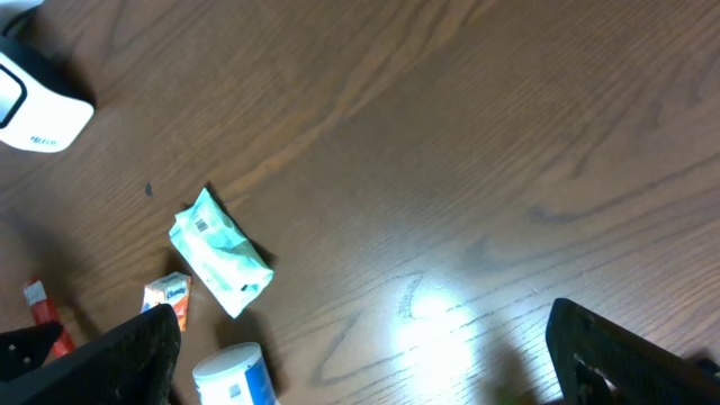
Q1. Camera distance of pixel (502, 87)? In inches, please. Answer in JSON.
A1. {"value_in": 13.6}

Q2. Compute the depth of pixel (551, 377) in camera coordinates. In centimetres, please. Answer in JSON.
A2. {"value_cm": 37.2}

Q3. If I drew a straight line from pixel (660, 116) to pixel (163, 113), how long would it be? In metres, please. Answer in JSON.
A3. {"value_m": 0.510}

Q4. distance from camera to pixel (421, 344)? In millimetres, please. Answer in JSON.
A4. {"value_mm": 398}

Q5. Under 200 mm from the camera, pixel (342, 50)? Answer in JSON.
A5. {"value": false}

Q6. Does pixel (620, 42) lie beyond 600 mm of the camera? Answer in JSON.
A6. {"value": false}

